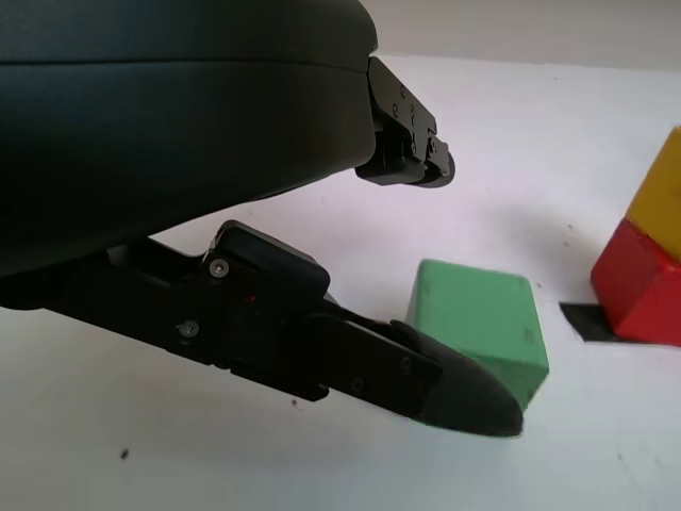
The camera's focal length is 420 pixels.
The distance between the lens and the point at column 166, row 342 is 8.0 centimeters.
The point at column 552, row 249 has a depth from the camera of 26.5 centimeters.
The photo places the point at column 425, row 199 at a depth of 29.3 centimeters.
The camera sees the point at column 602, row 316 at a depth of 22.6 centimeters.
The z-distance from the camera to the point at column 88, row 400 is 18.0 centimeters.
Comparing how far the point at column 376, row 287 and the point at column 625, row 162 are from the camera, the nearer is the point at column 376, row 287.
